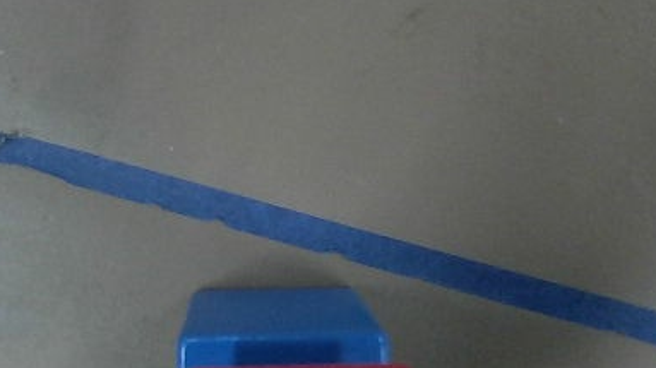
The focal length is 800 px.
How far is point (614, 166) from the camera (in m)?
0.229
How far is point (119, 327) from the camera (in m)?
0.234
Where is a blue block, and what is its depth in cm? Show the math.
Position in the image: (235, 327)
Opposite edges: (180, 334), (373, 320)
Size in the image = sqrt((373 - 180)^2 + (334 - 320)^2) = 194 px
True size: about 4.8 cm
Depth = focal length * true size / size in the image = 800 * 4.8 / 194 = 19.8 cm
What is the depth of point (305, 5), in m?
0.221
